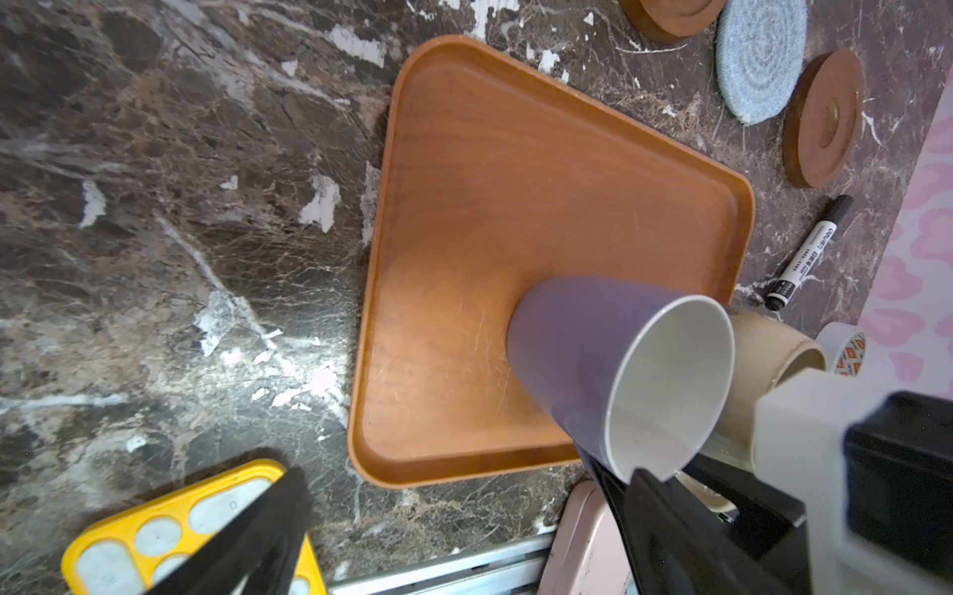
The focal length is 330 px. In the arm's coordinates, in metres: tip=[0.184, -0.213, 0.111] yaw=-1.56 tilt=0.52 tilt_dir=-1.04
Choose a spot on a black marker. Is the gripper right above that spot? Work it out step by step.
Black marker: pixel (799, 267)
Where the gripper would land: (385, 358)
Offset right in the image ≈ 0.412 m
Offset up in the image ≈ 0.025 m
Image right, in the arm's axes = (cos(yaw), sin(yaw)) = (cos(-1.56), sin(-1.56)) = (0.011, -1.000)
Image up, in the arm's axes = (-sin(yaw), cos(yaw)) = (1.000, 0.011)
Move = offset right × image right + offset up × image up = 0.412 × (0.011, -1.000) + 0.025 × (1.000, 0.011) = (0.030, -0.412) m
Target = tip + move = (0.184, -0.213) + (0.030, -0.412) = (0.214, -0.625) m
Distance to move = √(0.030² + (-0.412)²) = 0.413 m
Lined up (within 0.02 m)? 0.413 ≥ 0.02, so no
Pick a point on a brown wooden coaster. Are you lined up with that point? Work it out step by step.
Brown wooden coaster: pixel (825, 110)
Where the gripper would land: (385, 358)
Offset right in the image ≈ 0.402 m
Offset up in the image ≈ 0.160 m
Image right, in the arm's axes = (cos(yaw), sin(yaw)) = (cos(-1.56), sin(-1.56)) = (0.011, -1.000)
Image up, in the arm's axes = (-sin(yaw), cos(yaw)) = (1.000, 0.011)
Move = offset right × image right + offset up × image up = 0.402 × (0.011, -1.000) + 0.160 × (1.000, 0.011) = (0.164, -0.400) m
Target = tip + move = (0.184, -0.213) + (0.164, -0.400) = (0.348, -0.613) m
Distance to move = √(0.164² + (-0.400)²) = 0.432 m
Lined up (within 0.02 m)? 0.432 ≥ 0.02, so no
